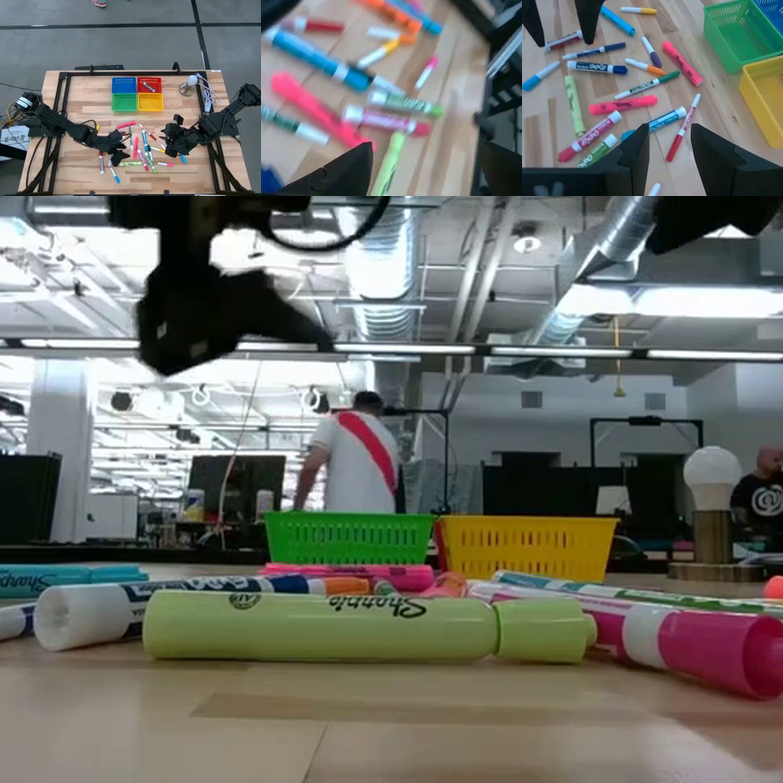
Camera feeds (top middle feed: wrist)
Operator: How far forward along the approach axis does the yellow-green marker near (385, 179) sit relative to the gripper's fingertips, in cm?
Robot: Approx. 8.7 cm.
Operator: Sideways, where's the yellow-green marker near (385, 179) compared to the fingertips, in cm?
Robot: 3.7 cm to the left.
